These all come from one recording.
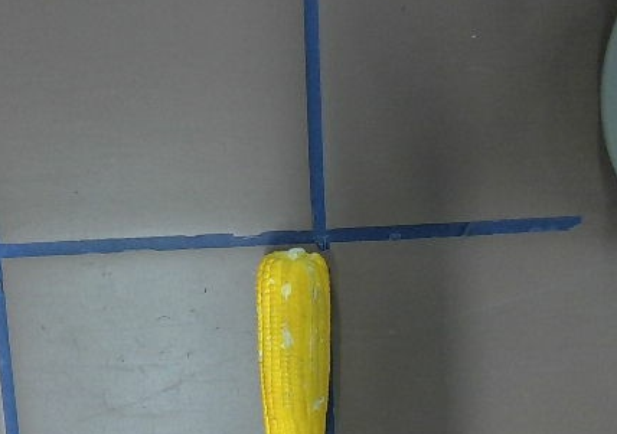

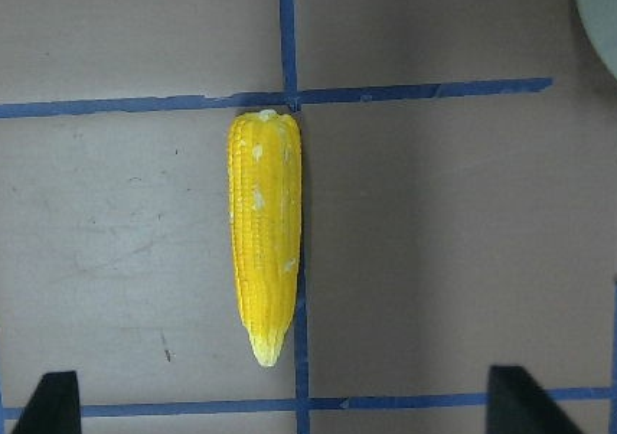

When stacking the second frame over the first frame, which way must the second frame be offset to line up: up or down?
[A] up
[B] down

[B]

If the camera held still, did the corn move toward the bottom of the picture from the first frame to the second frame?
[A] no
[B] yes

[A]

